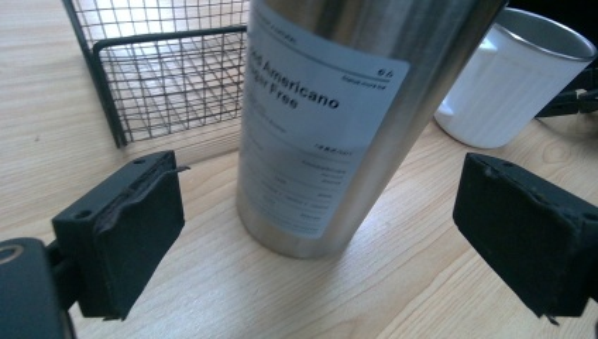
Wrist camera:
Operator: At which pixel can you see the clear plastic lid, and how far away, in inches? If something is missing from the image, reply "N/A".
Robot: N/A
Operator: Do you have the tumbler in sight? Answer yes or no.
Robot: Yes
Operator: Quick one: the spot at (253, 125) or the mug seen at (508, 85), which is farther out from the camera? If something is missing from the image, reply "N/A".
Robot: The mug seen at (508, 85)
